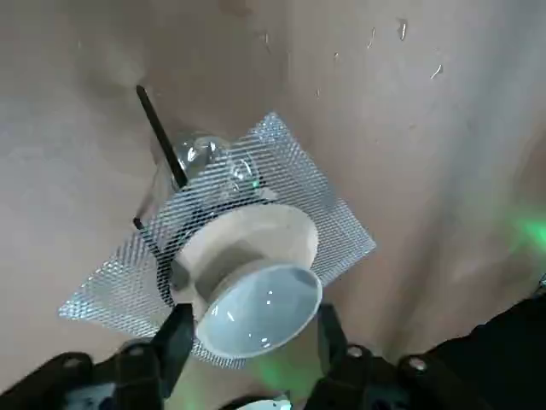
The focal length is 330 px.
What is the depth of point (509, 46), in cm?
34.8
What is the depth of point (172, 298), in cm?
16.6
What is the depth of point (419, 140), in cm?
36.9
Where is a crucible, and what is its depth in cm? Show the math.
Pixel: (256, 295)
Opposite edges: (215, 353), (300, 267)
Apparent span = √((300 - 215)² + (353 - 267)²) = 121 px
Physical span ≈ 5.9 cm
Depth = focal length · physical span / apparent span = 330 · 5.9 / 121 = 16.1 cm
